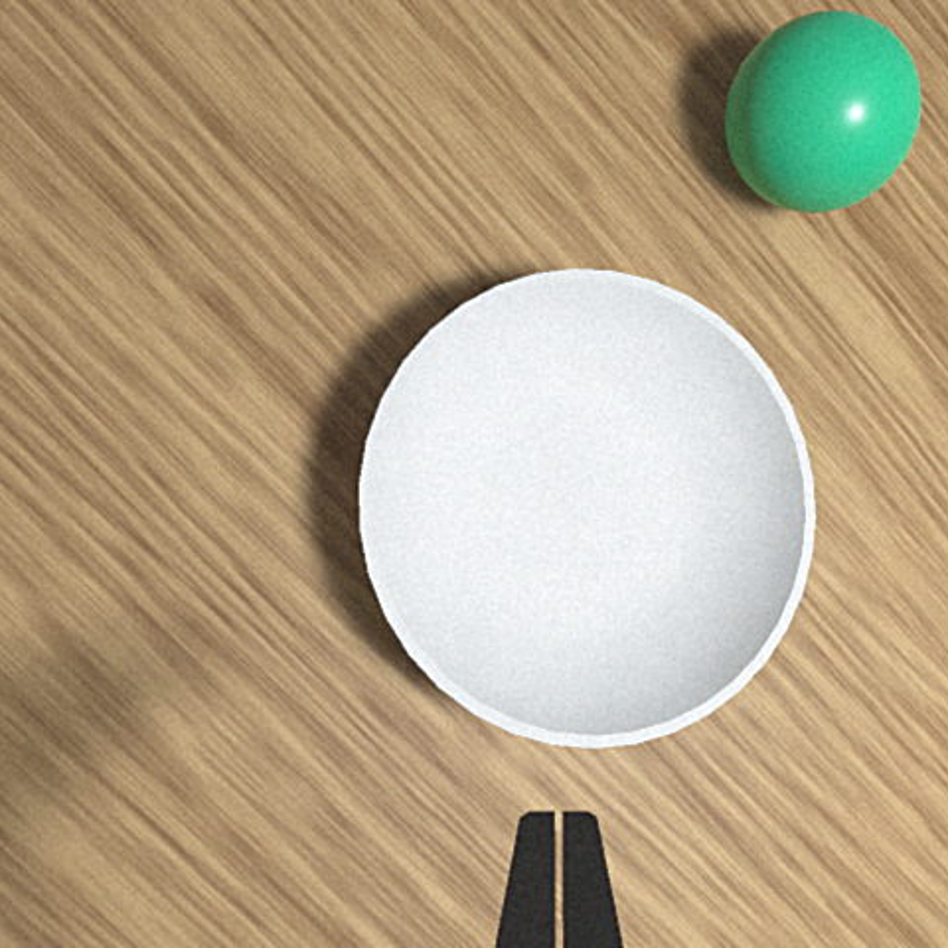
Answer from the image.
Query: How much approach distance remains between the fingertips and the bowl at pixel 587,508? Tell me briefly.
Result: The bowl: 14.4 cm.
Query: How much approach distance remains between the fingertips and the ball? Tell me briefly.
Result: The ball: 16.7 cm.
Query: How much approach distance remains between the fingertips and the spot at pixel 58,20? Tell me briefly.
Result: The spot at pixel 58,20: 17.3 cm.
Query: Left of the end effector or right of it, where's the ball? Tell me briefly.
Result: Right, as far as I can tell.
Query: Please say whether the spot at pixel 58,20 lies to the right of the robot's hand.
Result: no
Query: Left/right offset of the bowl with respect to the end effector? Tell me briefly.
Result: 0.9 cm to the right, roughly.
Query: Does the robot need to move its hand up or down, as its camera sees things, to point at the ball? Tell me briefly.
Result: Head up to aim at the ball.
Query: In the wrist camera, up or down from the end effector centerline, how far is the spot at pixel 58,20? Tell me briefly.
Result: 11.2 cm up in the wrist view.
